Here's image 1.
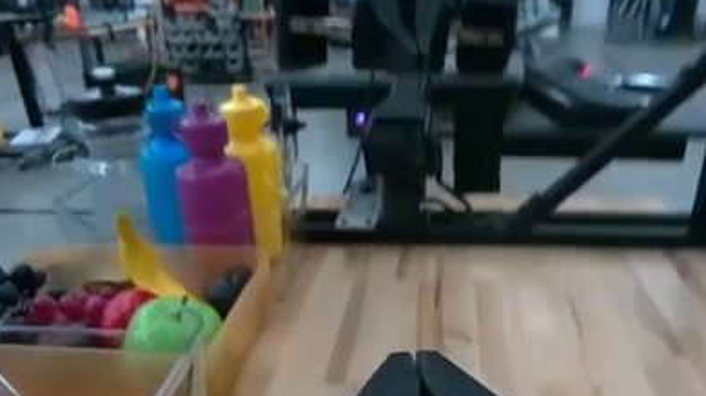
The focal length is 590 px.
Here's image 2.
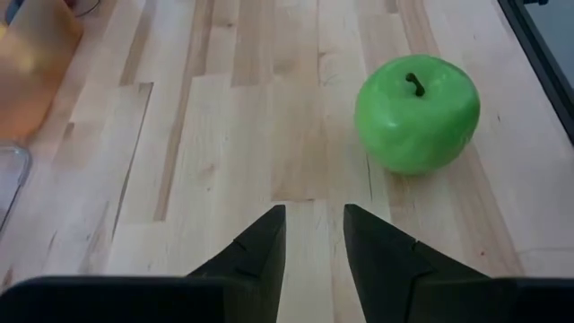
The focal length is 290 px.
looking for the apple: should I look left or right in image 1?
left
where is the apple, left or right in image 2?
right
